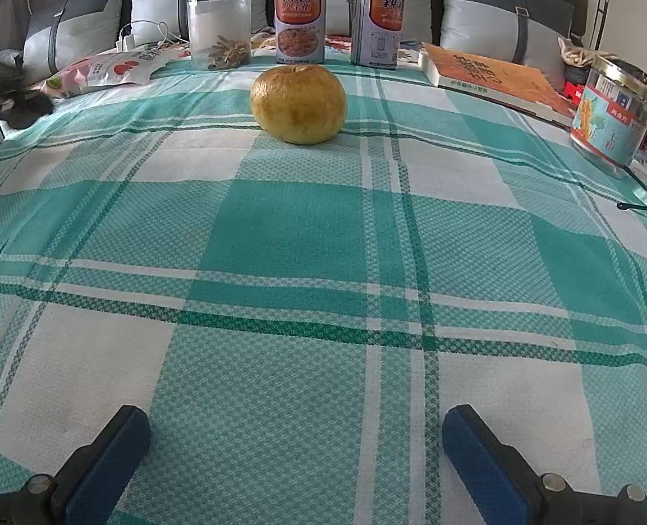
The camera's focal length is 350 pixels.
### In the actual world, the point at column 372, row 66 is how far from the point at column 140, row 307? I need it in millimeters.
My estimate is 416 mm.

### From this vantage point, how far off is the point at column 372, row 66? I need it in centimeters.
About 40.2 cm.

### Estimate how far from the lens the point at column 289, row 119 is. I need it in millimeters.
That's 206 mm.

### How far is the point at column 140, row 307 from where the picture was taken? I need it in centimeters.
That's 12.9 cm.

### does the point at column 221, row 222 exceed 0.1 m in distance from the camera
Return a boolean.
true

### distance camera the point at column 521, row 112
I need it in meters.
Looks like 0.357 m.

